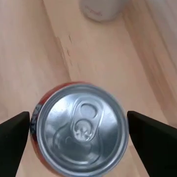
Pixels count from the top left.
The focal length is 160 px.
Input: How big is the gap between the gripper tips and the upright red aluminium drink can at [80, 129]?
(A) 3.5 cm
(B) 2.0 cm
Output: B
